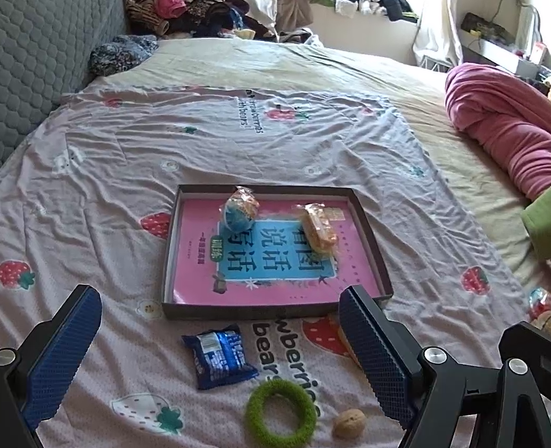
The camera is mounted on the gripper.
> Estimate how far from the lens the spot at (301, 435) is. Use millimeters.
That's 275 millimeters.
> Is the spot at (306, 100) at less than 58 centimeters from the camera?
Nope.
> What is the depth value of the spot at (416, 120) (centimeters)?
Depth: 93.4 centimeters.
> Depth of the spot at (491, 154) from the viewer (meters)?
It's roughly 0.816 meters from the lens.
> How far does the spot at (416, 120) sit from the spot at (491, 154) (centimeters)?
Around 27.3 centimeters.
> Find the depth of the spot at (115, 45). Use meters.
Roughly 1.064 meters.
